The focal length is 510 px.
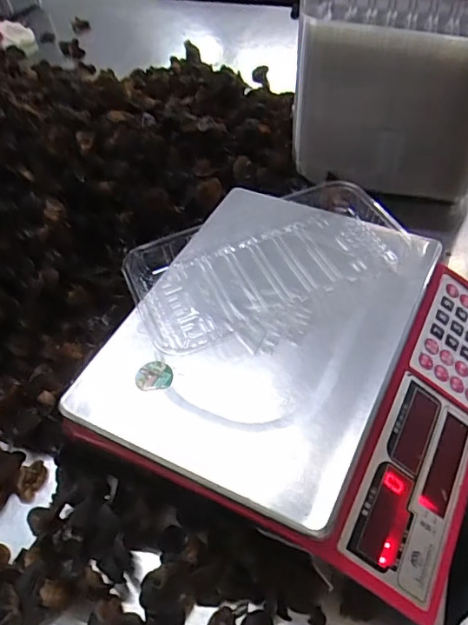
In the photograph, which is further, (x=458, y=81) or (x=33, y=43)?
(x=33, y=43)

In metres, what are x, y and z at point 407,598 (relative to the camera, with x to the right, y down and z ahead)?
(0.118, 0.194, 0.338)

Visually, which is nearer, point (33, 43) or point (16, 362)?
point (16, 362)

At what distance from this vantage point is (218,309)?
437 millimetres

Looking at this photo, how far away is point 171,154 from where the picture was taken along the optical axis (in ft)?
2.250

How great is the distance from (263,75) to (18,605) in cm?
92.2

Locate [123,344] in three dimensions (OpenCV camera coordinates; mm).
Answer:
(-90, 27, 418)

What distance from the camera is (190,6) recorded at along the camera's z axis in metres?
1.360

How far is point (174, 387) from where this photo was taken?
39.3 cm

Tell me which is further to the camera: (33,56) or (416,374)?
(33,56)

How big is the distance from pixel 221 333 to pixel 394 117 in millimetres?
364

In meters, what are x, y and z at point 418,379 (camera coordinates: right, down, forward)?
(0.154, 0.056, 0.420)

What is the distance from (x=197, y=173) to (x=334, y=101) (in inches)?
8.01

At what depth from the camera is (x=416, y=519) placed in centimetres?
36.5

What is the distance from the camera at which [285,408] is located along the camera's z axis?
0.376 metres

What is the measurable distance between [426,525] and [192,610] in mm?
189

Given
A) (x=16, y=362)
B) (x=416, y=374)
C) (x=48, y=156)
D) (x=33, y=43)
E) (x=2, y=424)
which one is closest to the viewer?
(x=416, y=374)

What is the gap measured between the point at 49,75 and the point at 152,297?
49.1 cm

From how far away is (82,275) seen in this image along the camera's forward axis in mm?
577

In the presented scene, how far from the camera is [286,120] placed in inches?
32.47

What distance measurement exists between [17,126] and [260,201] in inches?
12.36

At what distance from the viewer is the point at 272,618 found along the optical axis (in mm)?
371

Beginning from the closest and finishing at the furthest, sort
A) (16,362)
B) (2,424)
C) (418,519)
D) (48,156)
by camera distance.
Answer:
(418,519) → (2,424) → (16,362) → (48,156)
